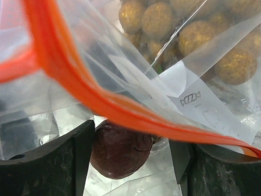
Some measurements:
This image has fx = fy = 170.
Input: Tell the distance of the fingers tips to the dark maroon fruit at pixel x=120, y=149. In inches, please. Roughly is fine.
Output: 1
